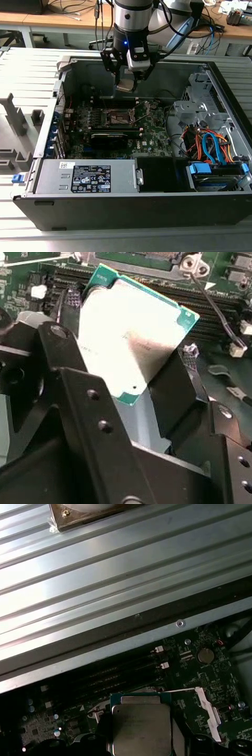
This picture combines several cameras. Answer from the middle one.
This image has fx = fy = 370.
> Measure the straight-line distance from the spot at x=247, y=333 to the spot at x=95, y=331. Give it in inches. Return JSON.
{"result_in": 6.0}
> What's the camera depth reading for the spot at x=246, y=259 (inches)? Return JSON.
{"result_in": 9.4}
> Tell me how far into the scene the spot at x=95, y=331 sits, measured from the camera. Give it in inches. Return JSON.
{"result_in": 5.6}
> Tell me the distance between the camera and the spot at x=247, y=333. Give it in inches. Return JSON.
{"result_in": 10.2}
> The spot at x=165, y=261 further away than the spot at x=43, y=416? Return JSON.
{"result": true}
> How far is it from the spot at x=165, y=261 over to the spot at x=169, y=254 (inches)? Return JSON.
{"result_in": 0.2}
